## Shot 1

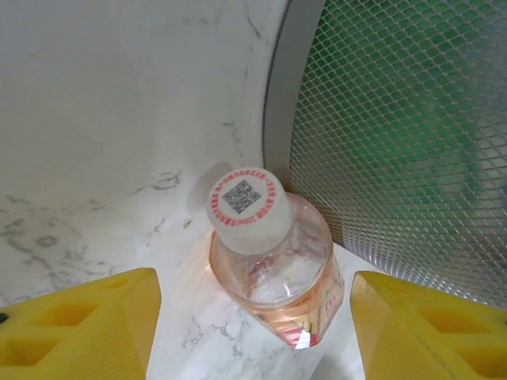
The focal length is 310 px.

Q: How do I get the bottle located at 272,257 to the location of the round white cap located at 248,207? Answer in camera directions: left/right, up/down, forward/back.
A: 0.9 cm to the left, 2.1 cm up and 1.4 cm back
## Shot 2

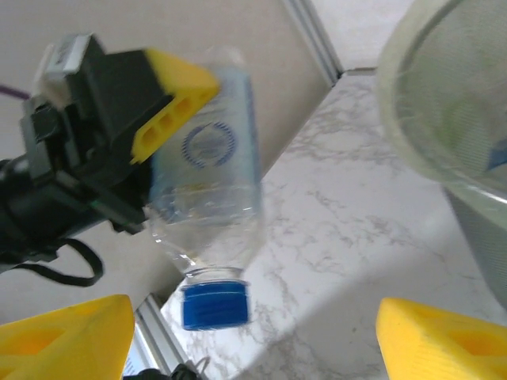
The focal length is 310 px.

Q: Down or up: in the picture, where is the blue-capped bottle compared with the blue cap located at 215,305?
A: Up
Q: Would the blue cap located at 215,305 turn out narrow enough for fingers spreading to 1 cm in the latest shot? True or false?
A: False
